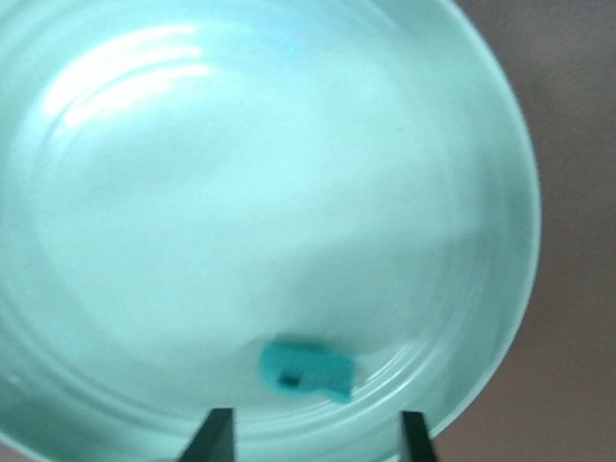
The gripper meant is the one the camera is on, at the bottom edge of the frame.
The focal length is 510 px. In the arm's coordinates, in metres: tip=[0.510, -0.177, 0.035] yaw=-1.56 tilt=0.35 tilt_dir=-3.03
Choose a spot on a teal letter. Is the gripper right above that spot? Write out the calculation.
Teal letter: at (306, 370)
Where the gripper would land: (317, 401)
Error right in the image ≈ -0.003 m
Error up in the image ≈ 0.011 m
Image right, in the arm's axes = (cos(yaw), sin(yaw)) = (cos(-1.56), sin(-1.56)) = (0.011, -1.000)
Image up, in the arm's axes = (-sin(yaw), cos(yaw)) = (1.000, 0.011)
Move = error right × image right + error up × image up = -0.003 × (0.011, -1.000) + 0.011 × (1.000, 0.011) = (0.011, 0.003) m
Target = tip + move = (0.510, -0.177) + (0.011, 0.003) = (0.521, -0.174) m
Distance to move = √(0.011² + 0.003²) = 0.011 m
Lined up (within 0.02 m)? 0.011 < 0.02, so yes
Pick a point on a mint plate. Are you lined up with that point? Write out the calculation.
Mint plate: at (477, 110)
Where the gripper would land: (317, 401)
Error right in the image ≈ 0.049 m
Error up in the image ≈ 0.102 m
Image right, in the arm's axes = (cos(yaw), sin(yaw)) = (cos(-1.56), sin(-1.56)) = (0.011, -1.000)
Image up, in the arm's axes = (-sin(yaw), cos(yaw)) = (1.000, 0.011)
Move = error right × image right + error up × image up = 0.049 × (0.011, -1.000) + 0.102 × (1.000, 0.011) = (0.103, -0.048) m
Target = tip + move = (0.510, -0.177) + (0.103, -0.048) = (0.613, -0.225) m
Distance to move = √(0.103² + (-0.048)²) = 0.114 m
Lined up (within 0.02 m)? 0.114 ≥ 0.02, so no
